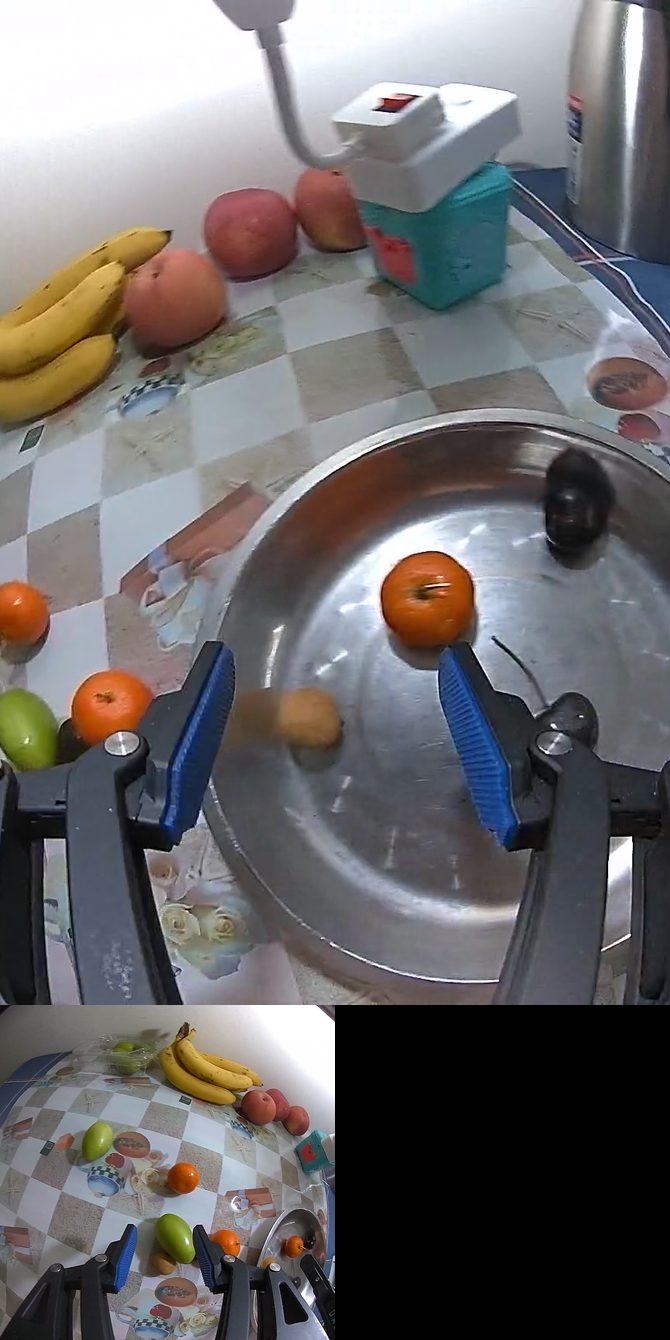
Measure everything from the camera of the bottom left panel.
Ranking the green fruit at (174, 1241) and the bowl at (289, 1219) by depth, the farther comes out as the bowl.
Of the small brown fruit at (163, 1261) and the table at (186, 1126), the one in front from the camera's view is the small brown fruit.
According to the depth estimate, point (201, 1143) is 23.1 centimetres from the camera.
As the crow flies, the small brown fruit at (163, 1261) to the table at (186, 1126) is 19.2 centimetres.
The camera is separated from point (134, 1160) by 20.6 centimetres.
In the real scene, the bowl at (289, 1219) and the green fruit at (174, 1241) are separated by 20.7 centimetres, point to point.
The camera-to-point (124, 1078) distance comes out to 27.2 centimetres.
